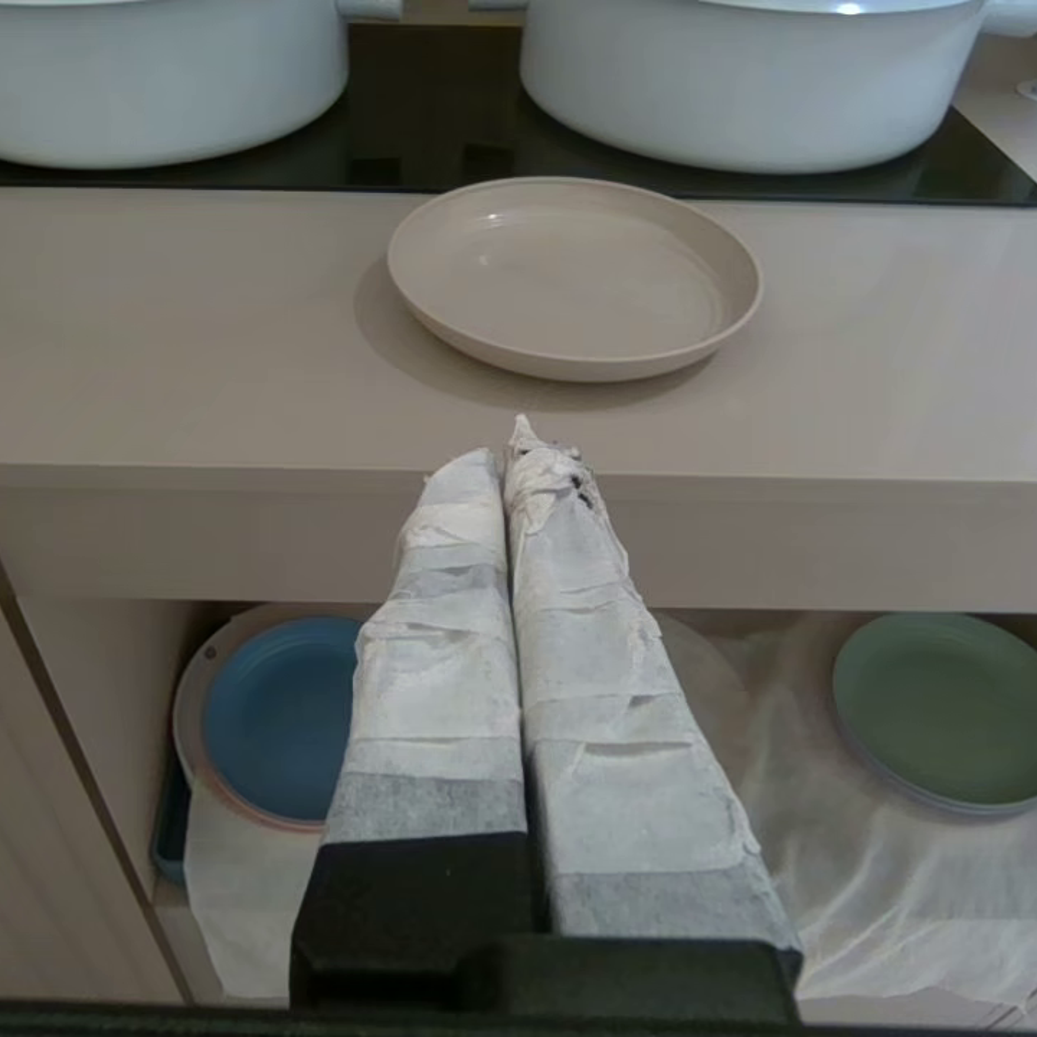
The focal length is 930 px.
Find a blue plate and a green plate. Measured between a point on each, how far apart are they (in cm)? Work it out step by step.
Blue plate: at (278, 707), depth ~ 79.9 cm
Green plate: at (957, 703), depth ~ 80.1 cm
Gap across the image ~ 59.1 cm
Depth gap = 80.1 - 79.9 = 0.2 cm
Straight-line distance = sqrt(gap across the image**2 + depth gap**2) = sqrt(59.1**2 + 0.2**2) = 59.1 cm
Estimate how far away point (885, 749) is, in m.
0.77
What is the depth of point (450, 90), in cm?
70.8
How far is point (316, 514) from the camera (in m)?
0.42
